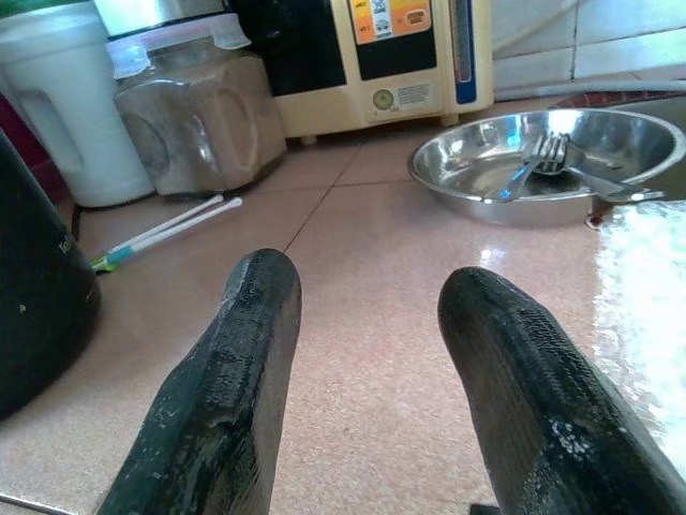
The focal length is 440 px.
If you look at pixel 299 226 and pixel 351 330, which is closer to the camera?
pixel 351 330

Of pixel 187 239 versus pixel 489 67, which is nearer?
pixel 187 239

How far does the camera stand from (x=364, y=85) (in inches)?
16.51

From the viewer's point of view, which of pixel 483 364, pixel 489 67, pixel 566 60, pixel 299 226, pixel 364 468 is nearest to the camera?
pixel 483 364

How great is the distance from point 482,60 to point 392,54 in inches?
3.24

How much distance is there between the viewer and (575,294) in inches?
7.85

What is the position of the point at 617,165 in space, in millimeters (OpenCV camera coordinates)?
(188, -62, 295)

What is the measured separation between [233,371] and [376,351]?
0.469 feet

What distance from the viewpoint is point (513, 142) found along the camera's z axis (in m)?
0.342

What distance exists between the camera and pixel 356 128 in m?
0.445

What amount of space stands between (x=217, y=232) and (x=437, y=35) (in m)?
0.259

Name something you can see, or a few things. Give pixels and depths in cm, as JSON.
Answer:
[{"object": "steel bowl", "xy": [503, 162], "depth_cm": 33.2}]

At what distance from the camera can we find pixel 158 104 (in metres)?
0.368

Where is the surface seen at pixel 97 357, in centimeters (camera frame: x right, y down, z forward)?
(-14.0, 5.7, 24.3)

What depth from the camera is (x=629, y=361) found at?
0.466ft

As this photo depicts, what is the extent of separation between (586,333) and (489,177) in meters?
0.168

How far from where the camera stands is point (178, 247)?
34.5 centimetres

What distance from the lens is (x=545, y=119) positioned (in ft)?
1.103
